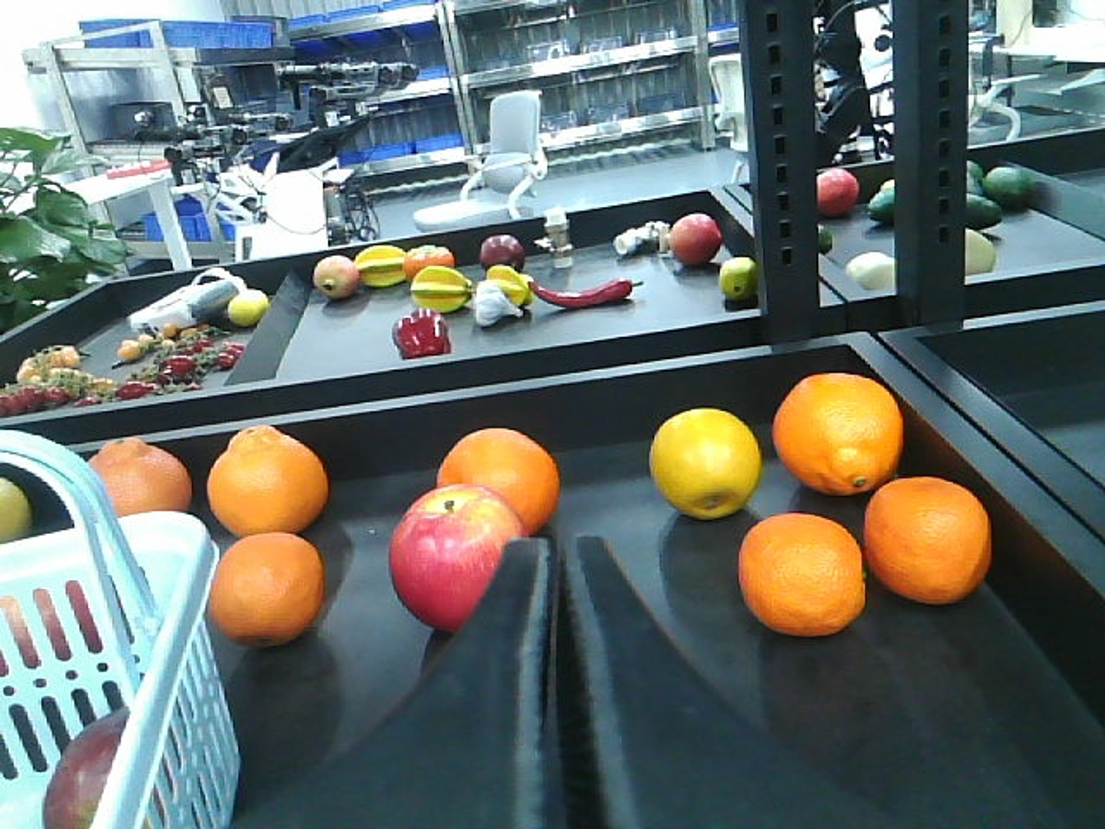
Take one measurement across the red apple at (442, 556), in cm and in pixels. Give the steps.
Physical size ~ 9.3 cm
Edges: (409, 608), (486, 489)
Size in the image = sqrt((486 - 409)**2 + (608 - 489)**2) = 142 px
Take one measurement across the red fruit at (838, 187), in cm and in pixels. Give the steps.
Physical size ~ 8.1 cm
Edges: (838, 168), (838, 216)
Size in the image = 216 - 168 = 48 px
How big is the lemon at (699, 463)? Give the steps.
Physical size ~ 8.5 cm
Edges: (650, 463), (762, 463)
Size in the image = 762 - 650 = 112 px
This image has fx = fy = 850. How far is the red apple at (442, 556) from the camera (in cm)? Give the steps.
Distance = focal length * physical size / size in the image = 850 * 9.3 / 142 = 55.7 cm
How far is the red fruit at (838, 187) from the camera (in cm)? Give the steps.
Distance = focal length * physical size / size in the image = 850 * 8.1 / 48 = 143.4 cm
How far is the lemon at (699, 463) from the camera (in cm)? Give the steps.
Distance = focal length * physical size / size in the image = 850 * 8.5 / 112 = 64.5 cm
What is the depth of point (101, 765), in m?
0.419
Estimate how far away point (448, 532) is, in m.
0.552
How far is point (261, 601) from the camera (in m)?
0.567
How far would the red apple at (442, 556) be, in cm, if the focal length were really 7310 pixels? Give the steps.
Distance = focal length * physical size / size in the image = 7310 * 9.3 / 142 = 478.8 cm
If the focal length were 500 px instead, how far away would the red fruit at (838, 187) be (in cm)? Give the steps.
Distance = focal length * physical size / size in the image = 500 * 8.1 / 48 = 84.4 cm
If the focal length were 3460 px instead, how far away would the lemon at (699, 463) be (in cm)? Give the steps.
Distance = focal length * physical size / size in the image = 3460 * 8.5 / 112 = 262.6 cm
